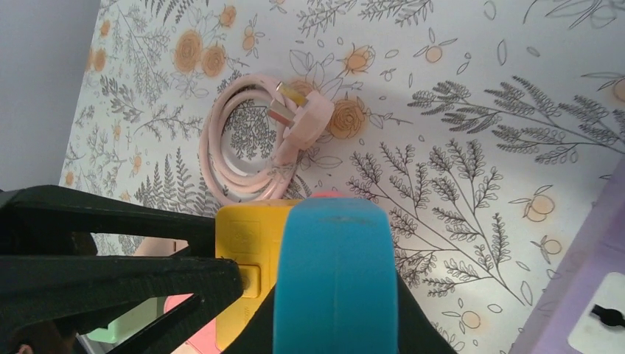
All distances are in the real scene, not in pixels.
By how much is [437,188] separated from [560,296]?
0.240ft

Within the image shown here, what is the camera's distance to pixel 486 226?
0.543 feet

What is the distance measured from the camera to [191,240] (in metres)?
0.139

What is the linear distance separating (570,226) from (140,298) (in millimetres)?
183

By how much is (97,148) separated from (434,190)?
0.400 metres

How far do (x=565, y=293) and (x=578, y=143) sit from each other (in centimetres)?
7.0

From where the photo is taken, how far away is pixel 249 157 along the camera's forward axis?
255mm

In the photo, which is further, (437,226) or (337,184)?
(337,184)

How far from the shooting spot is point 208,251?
0.470ft

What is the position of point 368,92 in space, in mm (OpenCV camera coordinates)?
(35, -56, 203)

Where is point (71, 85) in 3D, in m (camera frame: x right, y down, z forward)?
(-0.347, -0.135, 0.447)

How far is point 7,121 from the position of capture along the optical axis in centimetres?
41.5

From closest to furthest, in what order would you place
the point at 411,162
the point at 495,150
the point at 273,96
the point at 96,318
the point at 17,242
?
the point at 17,242, the point at 96,318, the point at 495,150, the point at 411,162, the point at 273,96

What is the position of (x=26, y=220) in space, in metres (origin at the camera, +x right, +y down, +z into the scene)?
(-0.108, 0.015, 0.117)

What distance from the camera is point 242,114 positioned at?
0.260m

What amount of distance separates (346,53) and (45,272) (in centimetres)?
19.3

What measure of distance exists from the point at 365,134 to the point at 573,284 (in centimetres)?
12.7

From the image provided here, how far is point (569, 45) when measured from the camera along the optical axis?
0.150m

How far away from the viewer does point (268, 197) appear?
0.225 m

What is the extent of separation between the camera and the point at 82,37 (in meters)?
0.432

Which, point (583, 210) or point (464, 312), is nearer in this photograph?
point (583, 210)

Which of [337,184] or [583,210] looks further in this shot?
[337,184]

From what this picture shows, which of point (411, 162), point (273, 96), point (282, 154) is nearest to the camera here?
point (411, 162)
